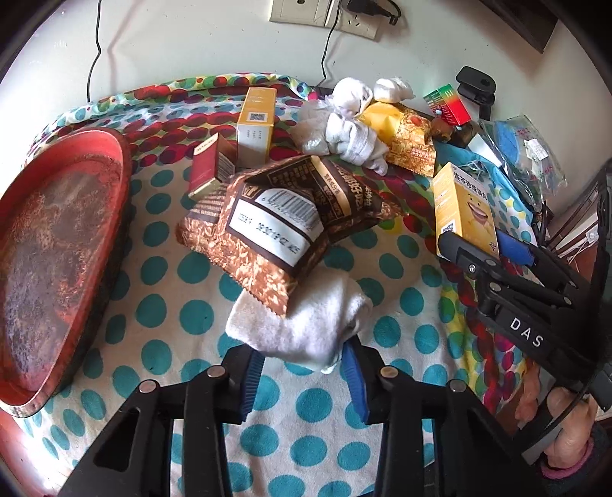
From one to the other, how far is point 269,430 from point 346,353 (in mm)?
83

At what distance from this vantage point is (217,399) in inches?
2.51

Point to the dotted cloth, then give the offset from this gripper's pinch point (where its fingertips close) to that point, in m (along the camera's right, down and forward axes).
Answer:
(171, 306), offset (-0.091, -0.005, 0.013)

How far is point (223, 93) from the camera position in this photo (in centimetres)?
27.1

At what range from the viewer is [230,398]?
0.219ft

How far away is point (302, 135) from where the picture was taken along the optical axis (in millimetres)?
211

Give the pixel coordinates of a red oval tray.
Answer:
[56, 249]

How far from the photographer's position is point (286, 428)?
12.4 centimetres

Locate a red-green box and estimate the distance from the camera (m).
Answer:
(449, 104), 0.264 m

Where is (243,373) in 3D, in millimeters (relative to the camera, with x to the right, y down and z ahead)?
(-21, 40, 77)

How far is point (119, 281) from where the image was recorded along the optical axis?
5.58 inches

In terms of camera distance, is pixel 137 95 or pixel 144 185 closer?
pixel 144 185

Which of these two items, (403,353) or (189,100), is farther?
(189,100)

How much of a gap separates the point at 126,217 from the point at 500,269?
27.0 centimetres

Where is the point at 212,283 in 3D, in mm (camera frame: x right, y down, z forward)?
(-63, 13, 157)

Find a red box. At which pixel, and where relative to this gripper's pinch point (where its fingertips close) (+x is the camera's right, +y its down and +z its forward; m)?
(209, 165), offset (-0.073, -0.113, 0.033)

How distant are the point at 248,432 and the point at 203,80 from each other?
391 mm

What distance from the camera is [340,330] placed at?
9.8 centimetres

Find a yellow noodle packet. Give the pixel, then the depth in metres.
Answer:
[406, 133], 0.227 metres

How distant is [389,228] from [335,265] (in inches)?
2.80

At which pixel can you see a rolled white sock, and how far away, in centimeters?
(306, 325), 9.7 centimeters

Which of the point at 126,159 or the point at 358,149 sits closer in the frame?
the point at 126,159

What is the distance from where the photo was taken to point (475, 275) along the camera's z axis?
0.380 feet
